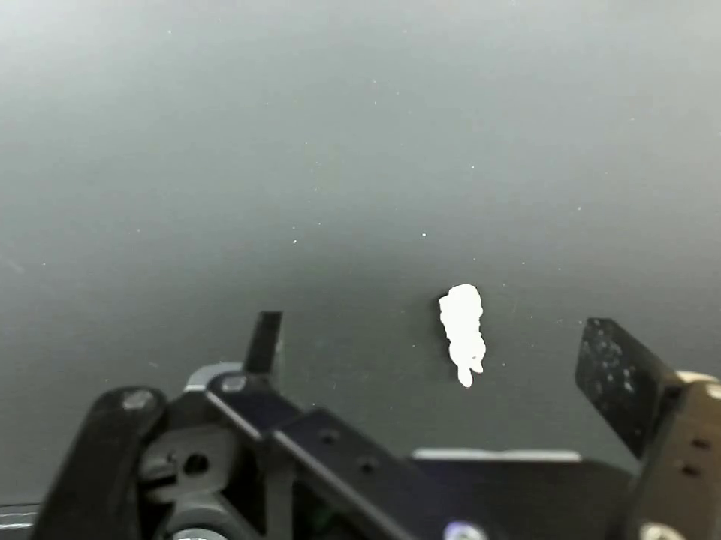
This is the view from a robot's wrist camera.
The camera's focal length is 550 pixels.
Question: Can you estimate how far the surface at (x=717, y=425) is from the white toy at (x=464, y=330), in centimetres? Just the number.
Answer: 42.3

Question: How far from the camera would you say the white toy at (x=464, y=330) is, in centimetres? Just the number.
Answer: 52.5

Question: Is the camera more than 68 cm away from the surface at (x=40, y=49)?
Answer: Nope.

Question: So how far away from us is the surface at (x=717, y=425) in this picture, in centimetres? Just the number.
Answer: 10.4

